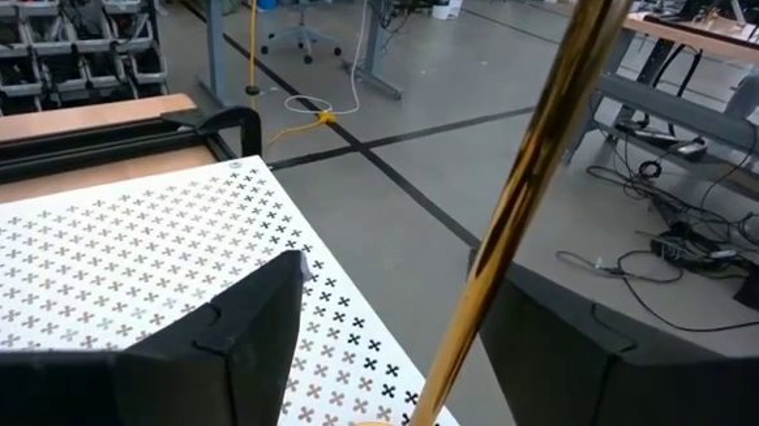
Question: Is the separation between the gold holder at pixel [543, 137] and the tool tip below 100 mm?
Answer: yes

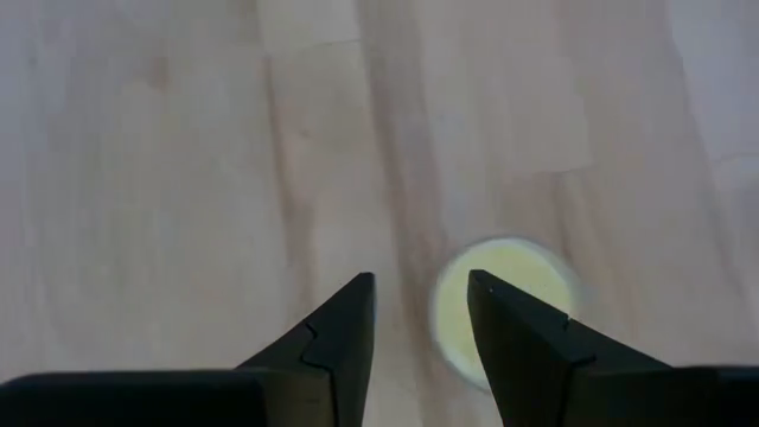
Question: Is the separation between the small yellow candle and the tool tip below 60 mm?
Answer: no

